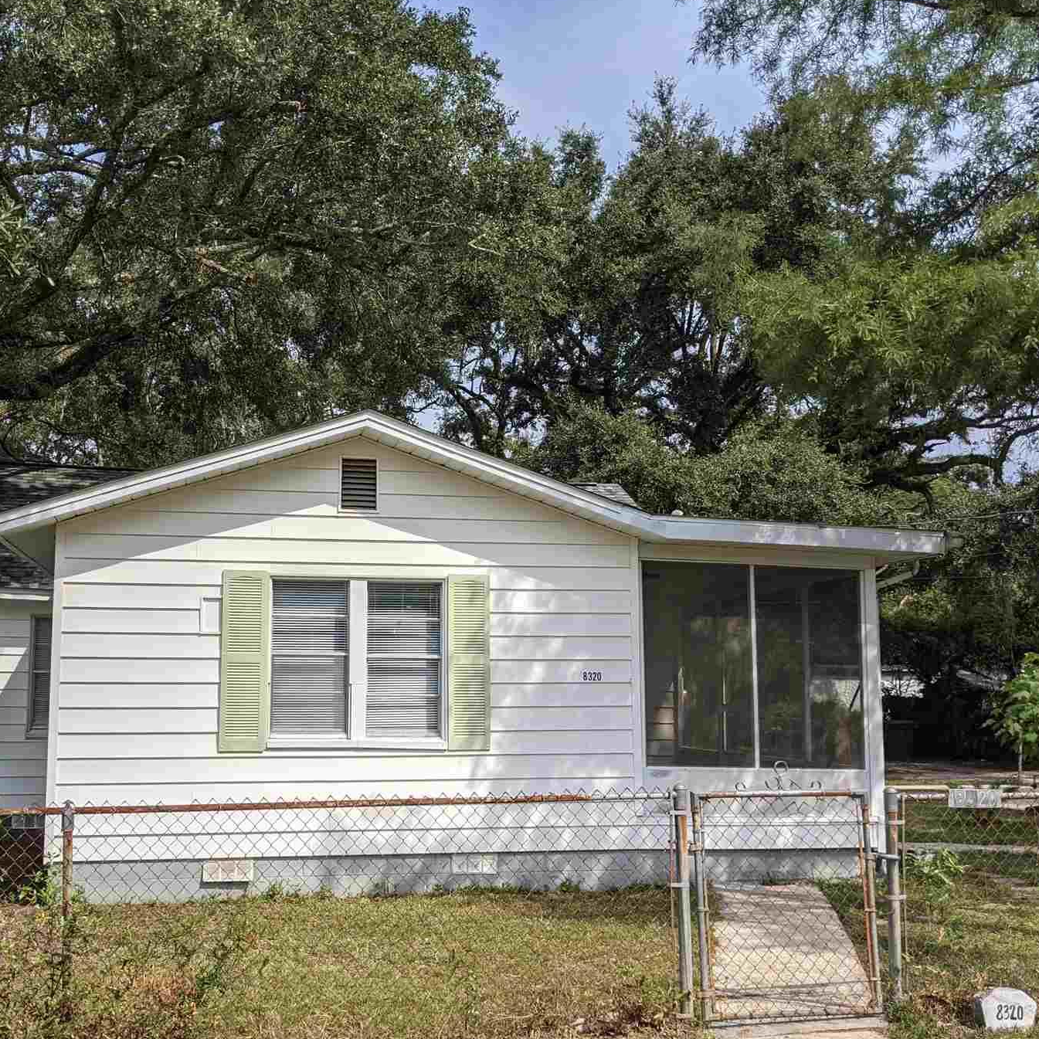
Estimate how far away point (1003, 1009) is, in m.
5.918
